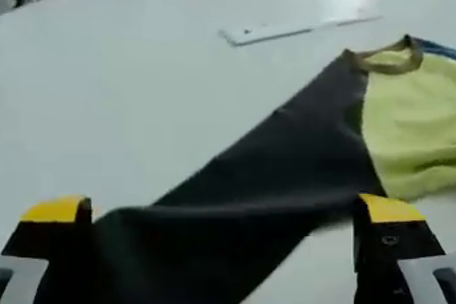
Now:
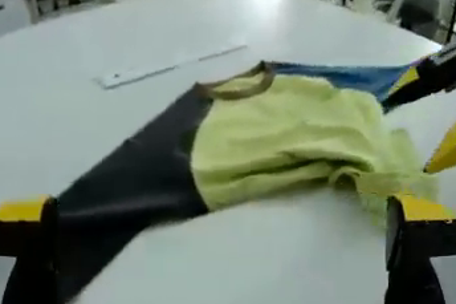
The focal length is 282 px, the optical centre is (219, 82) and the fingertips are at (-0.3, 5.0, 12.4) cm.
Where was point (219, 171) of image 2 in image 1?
[403, 159]
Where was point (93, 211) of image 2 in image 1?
[245, 202]
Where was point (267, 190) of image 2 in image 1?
[443, 185]
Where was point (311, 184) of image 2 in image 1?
out of view
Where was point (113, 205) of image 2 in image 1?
[271, 194]
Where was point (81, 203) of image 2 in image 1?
[225, 192]
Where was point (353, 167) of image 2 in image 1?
out of view
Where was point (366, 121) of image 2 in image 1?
out of view
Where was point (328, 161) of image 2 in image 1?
out of view
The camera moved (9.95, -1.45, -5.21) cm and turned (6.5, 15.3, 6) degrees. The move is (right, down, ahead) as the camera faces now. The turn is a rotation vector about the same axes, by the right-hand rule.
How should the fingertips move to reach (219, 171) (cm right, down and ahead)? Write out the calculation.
In image 1: (403, 159)
Lens distortion: too large to triangulate
Depth by eye: about 26.2 cm
Right of the camera: about 0.0 cm
Down from the camera: about 8.6 cm
From the fingertips = (right, down, depth) - fingertips = (0.0, 8.6, 26.2) - (-0.3, 5.0, 12.4) = (0.3, 3.6, 13.8) cm
Is that point where the fingertips would close? no
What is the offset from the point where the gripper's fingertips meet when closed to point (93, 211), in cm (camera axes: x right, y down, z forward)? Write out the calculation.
In image 1: (245, 202)
Lens distortion: too large to triangulate
Depth by eye: about 22.4 cm
Right of the camera: about -11.8 cm
Down from the camera: about 12.1 cm
From the fingertips = (right, down, depth) - fingertips = (-11.8, 12.1, 22.4) - (-0.3, 5.0, 12.4) = (-11.5, 7.1, 10.0) cm
Is that point where the fingertips would close? no
